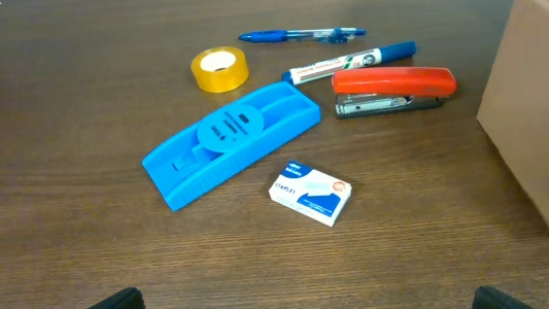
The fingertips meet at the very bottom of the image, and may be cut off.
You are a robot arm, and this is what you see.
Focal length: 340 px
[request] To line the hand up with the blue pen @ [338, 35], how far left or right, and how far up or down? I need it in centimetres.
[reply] right: 2.8 and up: 6.0
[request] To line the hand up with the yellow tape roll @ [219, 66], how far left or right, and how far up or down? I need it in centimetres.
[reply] left: 9.4 and up: 3.3
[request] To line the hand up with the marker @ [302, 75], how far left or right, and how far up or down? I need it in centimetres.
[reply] left: 1.0 and up: 2.6
